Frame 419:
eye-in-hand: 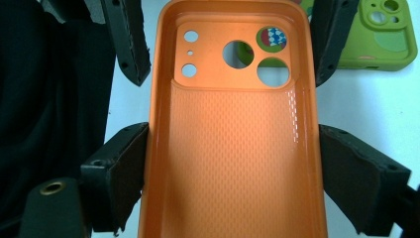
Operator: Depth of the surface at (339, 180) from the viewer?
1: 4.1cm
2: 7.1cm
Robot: 2
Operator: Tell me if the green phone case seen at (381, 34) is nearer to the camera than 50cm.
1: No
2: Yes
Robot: 2
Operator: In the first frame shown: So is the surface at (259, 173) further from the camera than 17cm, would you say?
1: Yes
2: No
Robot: 2
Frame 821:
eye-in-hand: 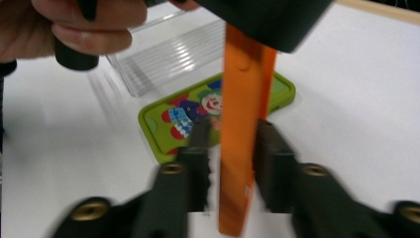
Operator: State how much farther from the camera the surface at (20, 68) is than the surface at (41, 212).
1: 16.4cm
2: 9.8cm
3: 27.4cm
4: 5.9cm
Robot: 1
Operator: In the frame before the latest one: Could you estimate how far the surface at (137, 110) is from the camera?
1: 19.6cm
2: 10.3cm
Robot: 1
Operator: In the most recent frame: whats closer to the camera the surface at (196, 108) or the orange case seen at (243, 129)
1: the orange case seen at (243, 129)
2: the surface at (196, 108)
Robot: 1
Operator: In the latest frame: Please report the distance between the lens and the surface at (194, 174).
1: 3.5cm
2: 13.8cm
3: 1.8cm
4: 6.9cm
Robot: 4
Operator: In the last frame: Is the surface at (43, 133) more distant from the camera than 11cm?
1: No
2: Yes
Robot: 2
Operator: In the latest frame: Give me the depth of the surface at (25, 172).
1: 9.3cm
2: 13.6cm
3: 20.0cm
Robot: 3
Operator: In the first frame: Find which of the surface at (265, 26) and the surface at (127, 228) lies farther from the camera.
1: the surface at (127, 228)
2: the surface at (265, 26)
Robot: 1
